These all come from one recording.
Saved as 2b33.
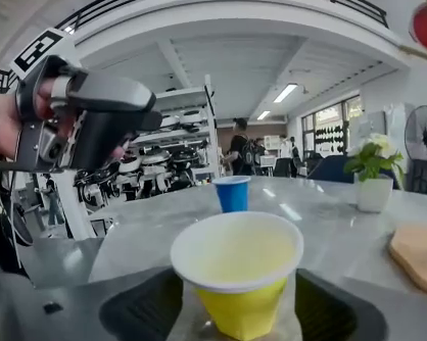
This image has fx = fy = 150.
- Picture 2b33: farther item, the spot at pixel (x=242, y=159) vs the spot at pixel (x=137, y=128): the spot at pixel (x=242, y=159)
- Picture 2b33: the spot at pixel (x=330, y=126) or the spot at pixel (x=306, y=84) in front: the spot at pixel (x=306, y=84)
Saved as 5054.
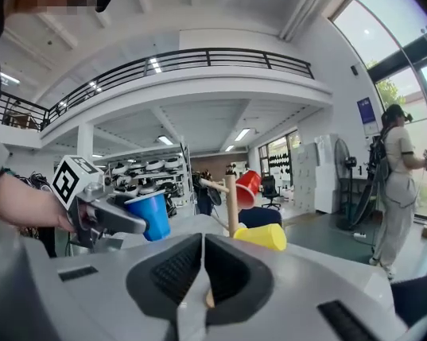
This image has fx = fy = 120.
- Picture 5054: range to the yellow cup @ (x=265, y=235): 0.6 feet
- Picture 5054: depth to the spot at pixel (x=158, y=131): 11.6 feet
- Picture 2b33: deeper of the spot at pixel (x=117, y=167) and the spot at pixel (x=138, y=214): the spot at pixel (x=117, y=167)
